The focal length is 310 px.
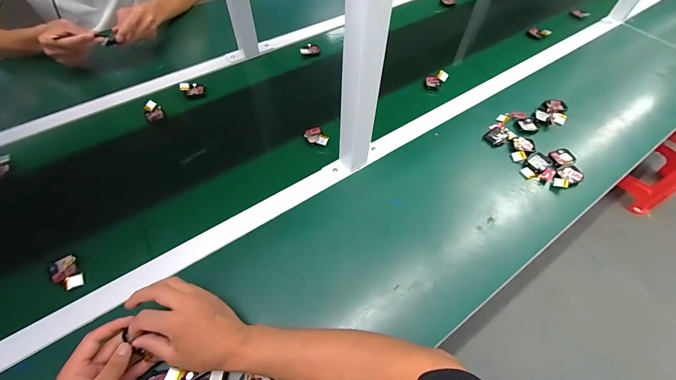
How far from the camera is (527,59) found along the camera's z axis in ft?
2.52

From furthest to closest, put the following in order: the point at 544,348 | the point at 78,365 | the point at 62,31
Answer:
the point at 544,348
the point at 62,31
the point at 78,365

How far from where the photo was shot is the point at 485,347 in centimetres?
107.4

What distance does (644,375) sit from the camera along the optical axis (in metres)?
0.87

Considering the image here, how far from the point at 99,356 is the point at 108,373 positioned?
0.093 feet

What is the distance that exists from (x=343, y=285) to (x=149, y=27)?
0.76m

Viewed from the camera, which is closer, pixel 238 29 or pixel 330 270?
pixel 330 270

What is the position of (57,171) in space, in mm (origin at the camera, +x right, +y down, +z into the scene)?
(-563, -37, 616)

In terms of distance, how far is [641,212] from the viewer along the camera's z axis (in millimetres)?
1283

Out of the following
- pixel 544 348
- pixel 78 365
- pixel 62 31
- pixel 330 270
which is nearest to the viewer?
pixel 78 365

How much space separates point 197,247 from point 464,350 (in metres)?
1.01

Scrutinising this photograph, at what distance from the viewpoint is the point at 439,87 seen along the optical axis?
71.7 cm

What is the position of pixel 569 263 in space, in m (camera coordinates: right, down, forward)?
(0.997, 0.319, 1.323)

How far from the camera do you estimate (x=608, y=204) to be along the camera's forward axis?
136.8cm

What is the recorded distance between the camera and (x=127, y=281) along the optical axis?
0.45 m

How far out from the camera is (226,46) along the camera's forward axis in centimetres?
108.8

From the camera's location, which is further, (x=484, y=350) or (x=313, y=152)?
(x=484, y=350)

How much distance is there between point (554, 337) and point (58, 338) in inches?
49.96

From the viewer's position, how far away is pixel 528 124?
2.119 ft

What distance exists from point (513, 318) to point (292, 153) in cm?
99.3

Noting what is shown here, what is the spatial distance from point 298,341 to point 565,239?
1244 millimetres

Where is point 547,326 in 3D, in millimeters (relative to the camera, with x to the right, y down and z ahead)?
(698, 455, 1025)

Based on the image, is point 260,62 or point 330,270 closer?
point 330,270
